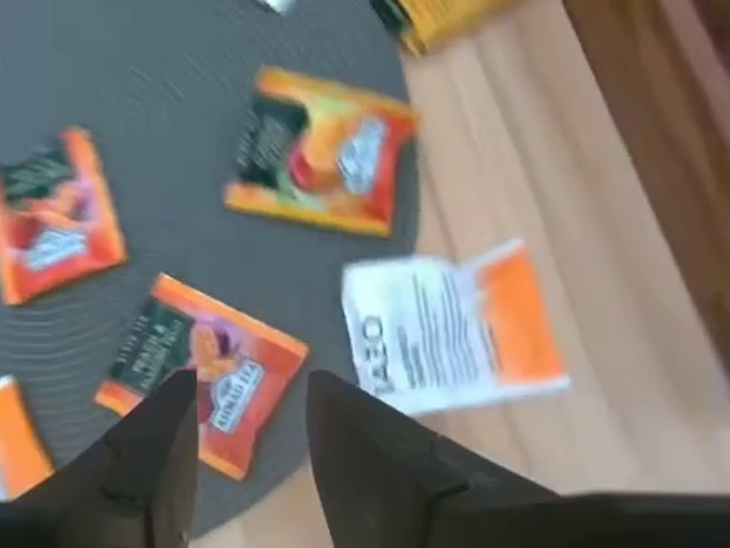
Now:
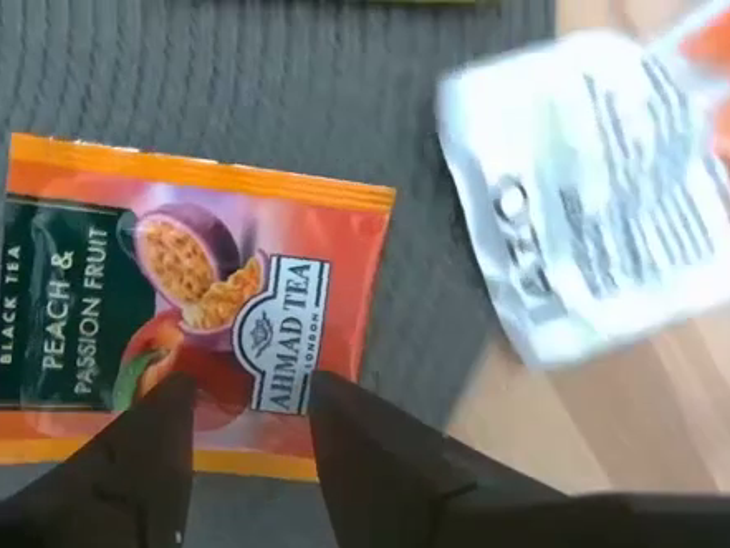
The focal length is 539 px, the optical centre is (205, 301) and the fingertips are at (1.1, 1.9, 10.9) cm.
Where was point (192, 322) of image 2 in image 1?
[200, 374]
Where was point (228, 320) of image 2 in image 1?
[214, 378]
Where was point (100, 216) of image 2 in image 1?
[181, 316]
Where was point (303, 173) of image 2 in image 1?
[269, 325]
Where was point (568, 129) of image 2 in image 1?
[404, 300]
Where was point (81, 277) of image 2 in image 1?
[165, 338]
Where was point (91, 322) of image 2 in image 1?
[160, 358]
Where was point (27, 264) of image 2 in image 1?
[146, 325]
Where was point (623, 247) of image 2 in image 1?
[429, 364]
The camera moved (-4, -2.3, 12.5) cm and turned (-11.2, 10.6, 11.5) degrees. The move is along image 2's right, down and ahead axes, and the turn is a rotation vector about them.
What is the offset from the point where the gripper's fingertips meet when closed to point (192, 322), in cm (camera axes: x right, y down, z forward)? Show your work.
In image 1: (200, 374)
Lens distortion: small
Corrected for the turn = (200, 374) rotated by (11.2, -10.6, -11.5) degrees = (104, 279)
Disparity in x = 104 - 192 = -88 px
Pixels from centre = 104 - 205 = -101 px
Depth = (focal length · move right - pixels from centre · move ahead) / disparity = (539 · (-4) - (-101) · 12.5) / (-88) = (-2156 - (-1262.5)) / (-88) = -893.5 / (-88) = 10.2 cm
Right of the camera = (x - centre x) · depth / focal length = (192 - 205) · 10.2 / 539 = -0.2 cm
Down from the camera = (y - centre y) · depth / focal length = (322 - 301) · 10.2 / 539 = 0.4 cm
From the fingertips = (right, down, depth) - fingertips = (-0.2, 0.4, 10.2) - (1.1, 1.9, 10.9) = (-1.3, -1.5, -0.7) cm
Between the fingers? maybe
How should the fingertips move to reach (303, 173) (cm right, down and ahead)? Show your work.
In image 1: (269, 325)
Lens distortion: small
Corrected for the turn = (269, 325) rotated by (11.2, -10.6, -11.5) degrees = (162, 216)
Disparity in x = 162 - 303 = -141 px
Pixels from centre = 162 - 205 = -43 px
Depth = (focal length · move right - pixels from centre · move ahead) / disparity = (539 · (-4) - (-43) · 12.5) / (-141) = (-2156 - (-537.5)) / (-141) = -1618.5 / (-141) = 11.5 cm
Right of the camera = (x - centre x) · depth / focal length = (303 - 205) · 11.5 / 539 = 2.1 cm
Down from the camera = (y - centre y) · depth / focal length = (173 - 301) · 11.5 / 539 = -2.7 cm
From the fingertips = (right, down, depth) - fingertips = (2.1, -2.7, 11.5) - (1.1, 1.9, 10.9) = (1.0, -4.6, 0.6) cm
Between the fingers? no
